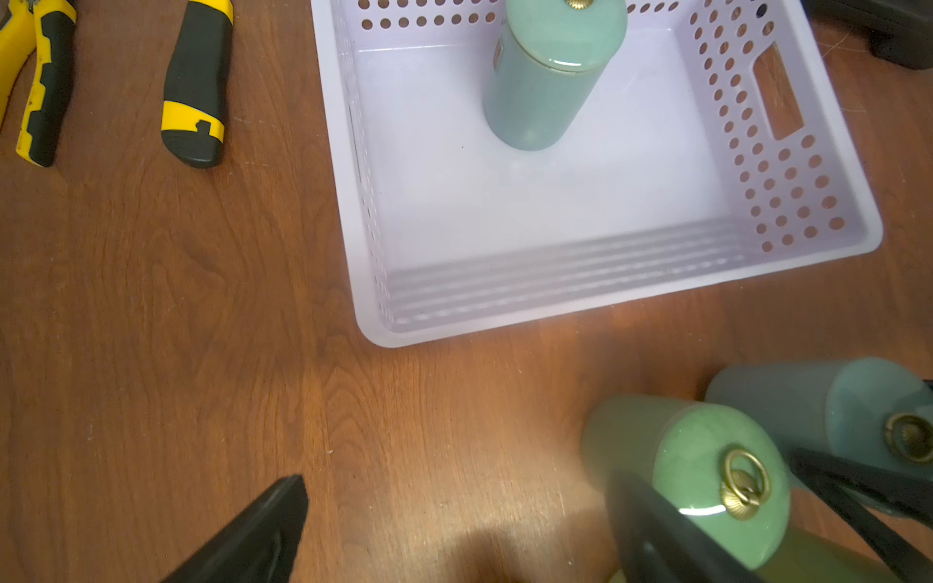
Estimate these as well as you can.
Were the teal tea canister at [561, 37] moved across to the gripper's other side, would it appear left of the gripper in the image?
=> yes
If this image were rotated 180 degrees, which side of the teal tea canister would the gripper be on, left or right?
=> right
